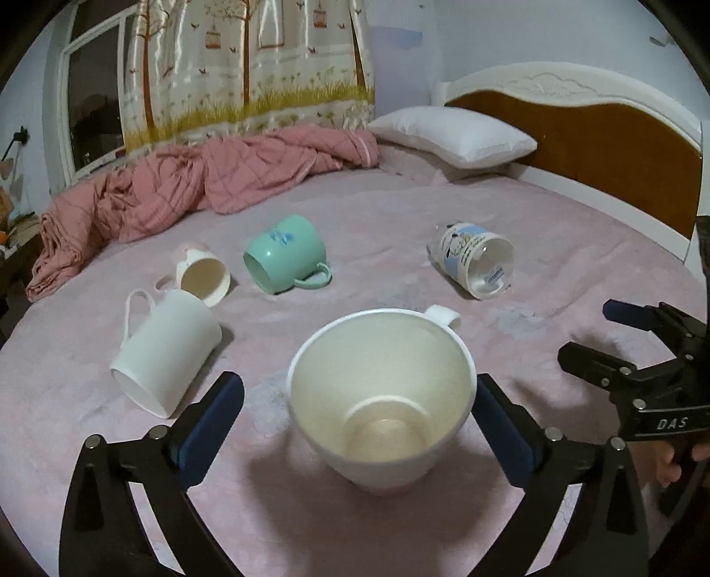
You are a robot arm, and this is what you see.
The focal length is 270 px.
[request] Estimate the distance that separates the white cup @ (380, 394) and the point @ (160, 282).
[reply] 37.7 cm.
[request] For this image, determine the depth of the point @ (160, 282).
[reply] 34.4 cm.
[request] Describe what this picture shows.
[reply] A black gripper's jaws are on either side of a white cup above a bed where other cups and a clear container lie on their sides, while a second gripper is held at the right.
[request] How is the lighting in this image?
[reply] The room is lit indoors with somewhat dim light, and the corners of the image are dark.
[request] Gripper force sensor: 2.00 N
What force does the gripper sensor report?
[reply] The gripper force sensor reports 2.00 N.
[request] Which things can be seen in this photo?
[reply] There are several cups, a clear container with a printed label, a bed with a pillow and a pink quilt, a patterned curtain, a window and black grippers.
